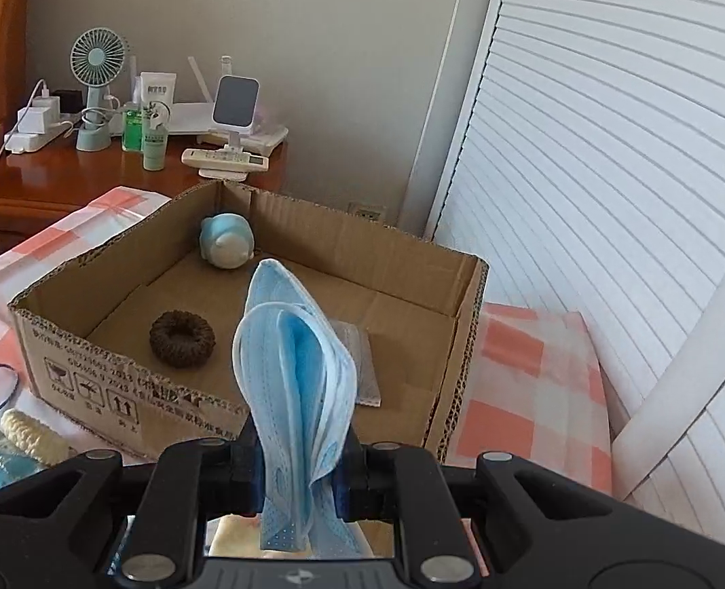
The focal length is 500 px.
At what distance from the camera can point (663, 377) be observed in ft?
1.117

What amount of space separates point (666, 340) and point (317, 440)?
40.2 centimetres

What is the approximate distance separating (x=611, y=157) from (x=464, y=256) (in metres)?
0.237

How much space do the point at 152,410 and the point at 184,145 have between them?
69.2 cm

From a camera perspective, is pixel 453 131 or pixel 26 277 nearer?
pixel 26 277

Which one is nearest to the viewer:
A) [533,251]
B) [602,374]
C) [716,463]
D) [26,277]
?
[716,463]

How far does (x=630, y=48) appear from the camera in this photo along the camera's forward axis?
45.6 cm

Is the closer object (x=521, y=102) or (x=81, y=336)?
(x=81, y=336)

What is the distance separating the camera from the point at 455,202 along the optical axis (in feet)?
3.178

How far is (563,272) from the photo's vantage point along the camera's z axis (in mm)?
580

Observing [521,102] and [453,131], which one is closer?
[521,102]

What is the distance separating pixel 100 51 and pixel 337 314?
2.090 feet

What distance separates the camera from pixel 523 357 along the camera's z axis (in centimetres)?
43.5

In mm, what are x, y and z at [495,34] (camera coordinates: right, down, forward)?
(259, -480, 834)

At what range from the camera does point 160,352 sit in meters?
0.317

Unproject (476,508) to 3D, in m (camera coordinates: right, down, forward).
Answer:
(0.022, 0.039, 0.086)

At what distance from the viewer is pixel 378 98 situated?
970mm

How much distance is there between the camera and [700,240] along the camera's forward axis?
0.359 metres

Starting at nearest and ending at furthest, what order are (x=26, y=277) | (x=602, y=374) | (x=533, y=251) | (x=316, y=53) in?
(x=26, y=277) → (x=602, y=374) → (x=533, y=251) → (x=316, y=53)

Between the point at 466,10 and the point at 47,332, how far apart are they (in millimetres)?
928

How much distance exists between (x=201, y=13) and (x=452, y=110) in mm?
534

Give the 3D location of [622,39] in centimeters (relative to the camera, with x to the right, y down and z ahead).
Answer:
(30.4, -28.6, 46.8)

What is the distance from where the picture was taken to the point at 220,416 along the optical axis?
0.224m
